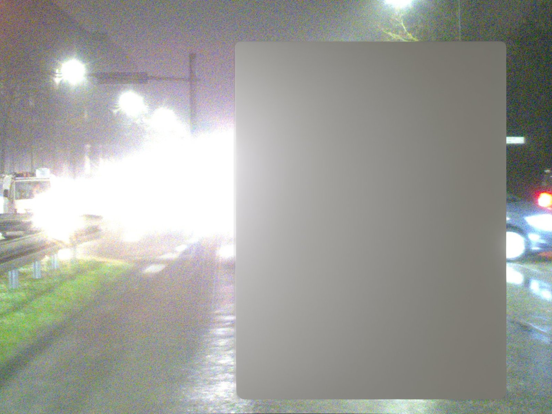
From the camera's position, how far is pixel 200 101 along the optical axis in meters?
42.0

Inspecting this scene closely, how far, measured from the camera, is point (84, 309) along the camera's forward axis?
12724 mm

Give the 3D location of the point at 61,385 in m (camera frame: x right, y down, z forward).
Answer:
(-1.62, 1.34, 8.98)

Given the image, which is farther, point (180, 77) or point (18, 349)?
point (180, 77)

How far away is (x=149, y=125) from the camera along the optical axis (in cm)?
4206

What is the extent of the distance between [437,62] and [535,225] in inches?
1497

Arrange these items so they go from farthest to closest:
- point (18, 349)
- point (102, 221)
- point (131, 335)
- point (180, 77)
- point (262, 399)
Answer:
point (180, 77) → point (102, 221) → point (131, 335) → point (18, 349) → point (262, 399)

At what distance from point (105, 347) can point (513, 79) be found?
1704 inches

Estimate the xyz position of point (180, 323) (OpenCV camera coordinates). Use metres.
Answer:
(-1.03, 1.25, 12.74)

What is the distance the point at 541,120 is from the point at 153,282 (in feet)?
101

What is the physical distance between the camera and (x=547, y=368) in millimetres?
9905

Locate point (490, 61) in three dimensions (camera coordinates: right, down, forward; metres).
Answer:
(10.54, -7.10, 58.06)

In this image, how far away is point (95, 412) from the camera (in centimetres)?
800

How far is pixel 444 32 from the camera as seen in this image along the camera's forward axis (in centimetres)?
5843

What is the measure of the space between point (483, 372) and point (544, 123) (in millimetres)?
37503

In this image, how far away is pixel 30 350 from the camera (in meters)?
10.00

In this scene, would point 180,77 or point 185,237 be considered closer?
point 185,237

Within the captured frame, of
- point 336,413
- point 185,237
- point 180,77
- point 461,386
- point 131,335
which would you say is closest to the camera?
point 336,413

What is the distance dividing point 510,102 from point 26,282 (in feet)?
135

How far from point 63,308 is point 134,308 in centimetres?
173

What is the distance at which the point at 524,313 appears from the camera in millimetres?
13936

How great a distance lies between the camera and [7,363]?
29.9 ft

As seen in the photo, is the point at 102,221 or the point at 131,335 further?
the point at 102,221
